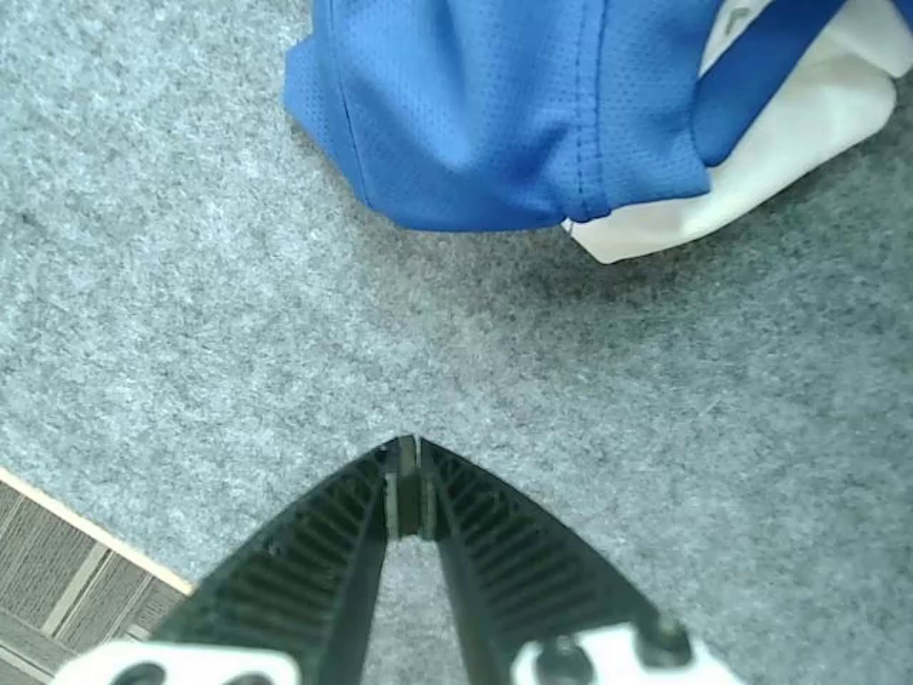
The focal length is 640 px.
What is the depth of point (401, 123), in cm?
12.5
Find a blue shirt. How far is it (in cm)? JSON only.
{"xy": [514, 100], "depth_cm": 11.8}
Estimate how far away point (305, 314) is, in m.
0.184
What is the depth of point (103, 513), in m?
0.208
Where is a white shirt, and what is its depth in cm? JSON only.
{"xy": [801, 129], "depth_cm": 14.1}
